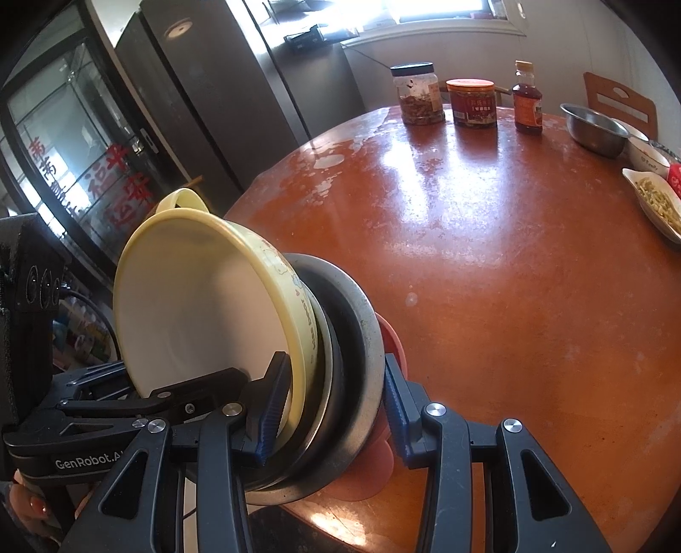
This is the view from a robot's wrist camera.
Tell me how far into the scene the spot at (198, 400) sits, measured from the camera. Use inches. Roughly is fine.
4 in

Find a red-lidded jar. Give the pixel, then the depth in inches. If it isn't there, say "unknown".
(472, 102), 14 in

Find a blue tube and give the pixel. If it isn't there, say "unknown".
unknown

